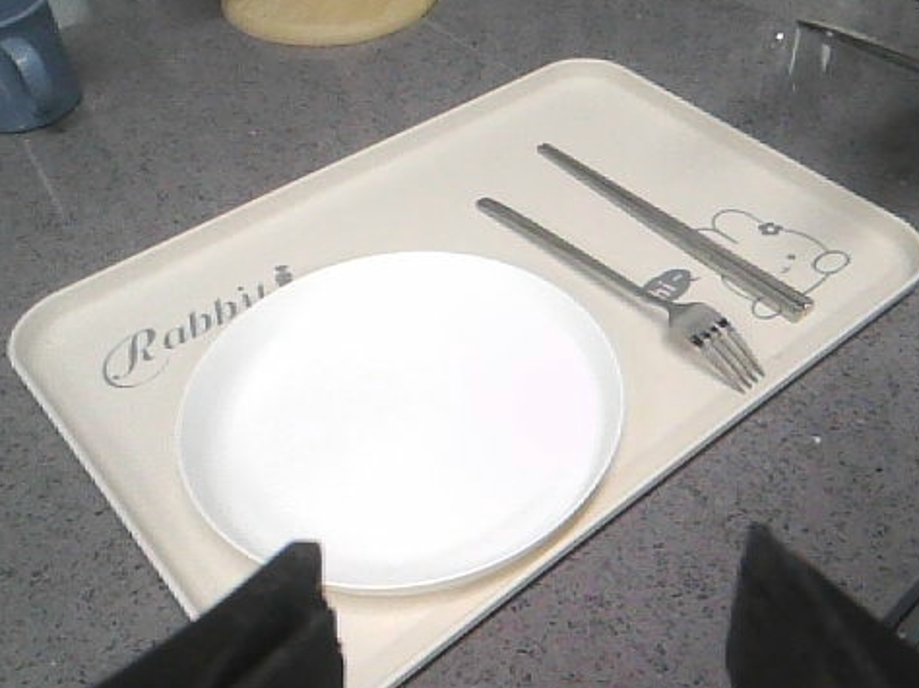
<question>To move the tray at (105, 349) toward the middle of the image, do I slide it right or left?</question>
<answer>right</answer>
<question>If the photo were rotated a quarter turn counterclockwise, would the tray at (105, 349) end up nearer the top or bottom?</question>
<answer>bottom</answer>
